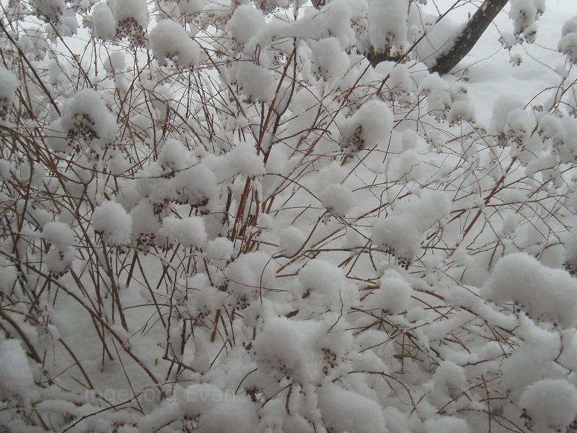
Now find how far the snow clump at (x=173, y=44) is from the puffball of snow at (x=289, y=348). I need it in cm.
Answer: 53.3
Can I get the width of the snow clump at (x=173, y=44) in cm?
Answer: 9.7
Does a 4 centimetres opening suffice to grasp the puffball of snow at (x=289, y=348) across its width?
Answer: No.
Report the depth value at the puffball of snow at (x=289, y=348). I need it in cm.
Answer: 55.9
